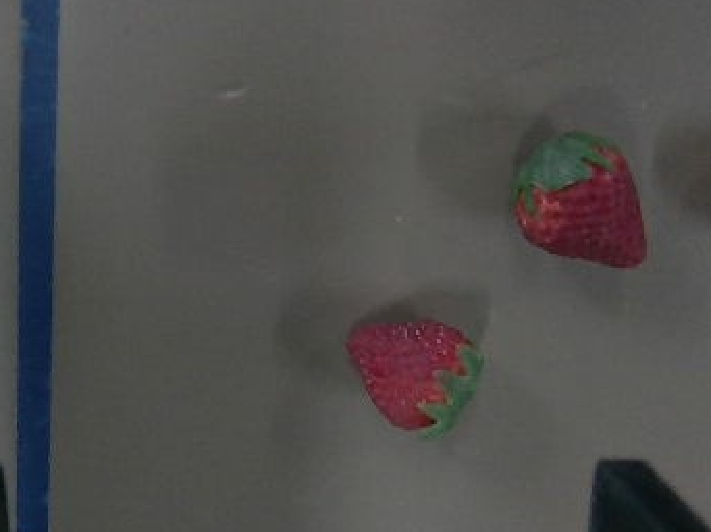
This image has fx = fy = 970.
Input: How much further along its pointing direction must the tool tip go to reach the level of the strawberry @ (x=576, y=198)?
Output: About 92 mm.
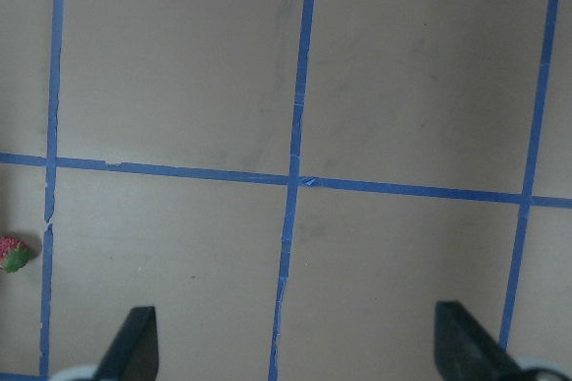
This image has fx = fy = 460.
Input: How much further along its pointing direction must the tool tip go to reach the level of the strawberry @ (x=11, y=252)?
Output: About 276 mm.
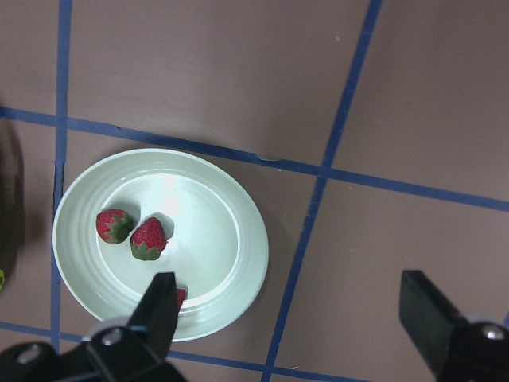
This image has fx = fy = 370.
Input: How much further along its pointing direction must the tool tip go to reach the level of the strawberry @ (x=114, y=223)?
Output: About 163 mm.
